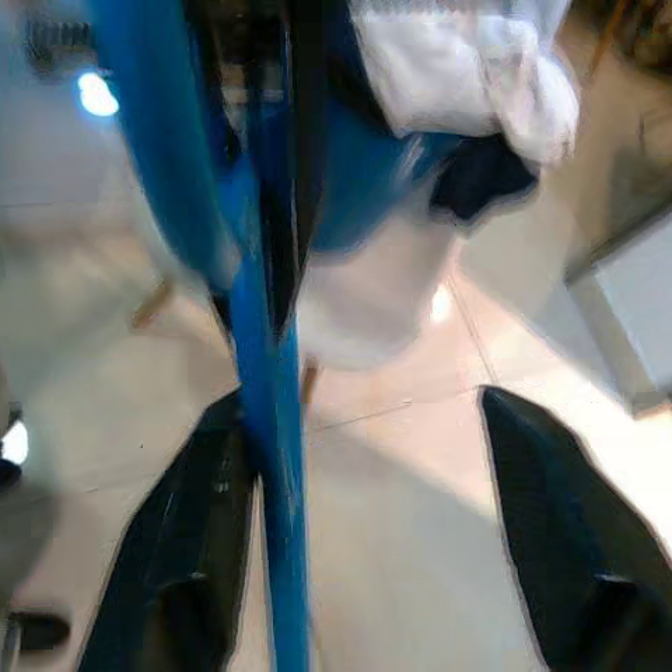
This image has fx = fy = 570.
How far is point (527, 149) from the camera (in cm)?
50.3
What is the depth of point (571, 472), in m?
0.082
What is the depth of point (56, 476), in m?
0.895
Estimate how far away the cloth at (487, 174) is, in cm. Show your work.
True size ≈ 8.2 cm
Edges: (448, 211), (513, 151)
Size in the image = √((513 − 448)² + (211 − 151)²) = 88 px
Distance from the camera = focal length × true size / size in the image = 570 × 8.2 / 88 = 53.1 cm
